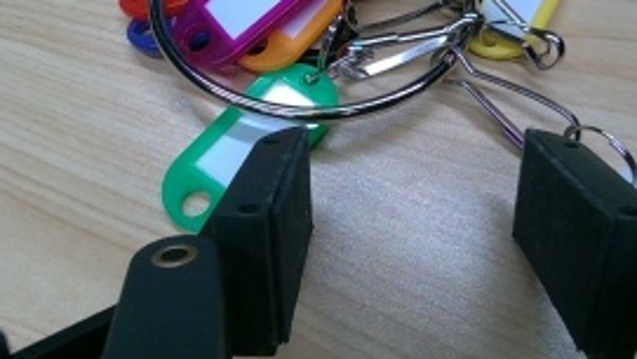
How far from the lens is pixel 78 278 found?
0.111 m

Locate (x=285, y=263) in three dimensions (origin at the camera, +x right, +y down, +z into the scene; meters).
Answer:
(-0.005, 0.012, 0.077)

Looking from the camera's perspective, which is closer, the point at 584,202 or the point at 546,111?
the point at 584,202

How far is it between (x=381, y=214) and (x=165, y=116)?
5.8cm

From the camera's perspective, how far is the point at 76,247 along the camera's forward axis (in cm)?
11.5

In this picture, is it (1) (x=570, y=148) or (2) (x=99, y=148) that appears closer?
(1) (x=570, y=148)

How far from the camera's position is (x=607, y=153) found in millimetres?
113

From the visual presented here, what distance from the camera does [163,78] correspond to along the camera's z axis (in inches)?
5.26

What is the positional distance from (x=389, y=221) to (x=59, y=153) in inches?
3.09

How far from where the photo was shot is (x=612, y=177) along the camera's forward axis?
7.4 cm

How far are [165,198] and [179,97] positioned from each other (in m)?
0.029

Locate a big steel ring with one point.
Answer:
[229, 83]

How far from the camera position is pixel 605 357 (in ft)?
0.236

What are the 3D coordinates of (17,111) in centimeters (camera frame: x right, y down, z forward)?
(-7.3, -1.7, 13.2)

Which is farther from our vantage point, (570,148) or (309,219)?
(309,219)

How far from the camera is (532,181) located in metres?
0.087

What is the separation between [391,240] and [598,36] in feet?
0.268

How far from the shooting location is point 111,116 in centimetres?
12.9
